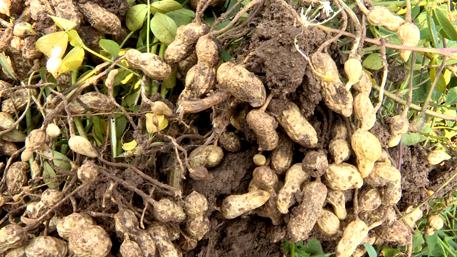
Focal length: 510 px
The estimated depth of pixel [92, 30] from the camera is 333 mm.
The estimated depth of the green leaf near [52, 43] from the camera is 309 mm.
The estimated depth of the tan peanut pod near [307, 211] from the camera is 306 mm.
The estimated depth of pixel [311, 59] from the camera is 292 mm.
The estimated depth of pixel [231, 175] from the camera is 324 mm.
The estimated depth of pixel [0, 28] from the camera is 337 mm.
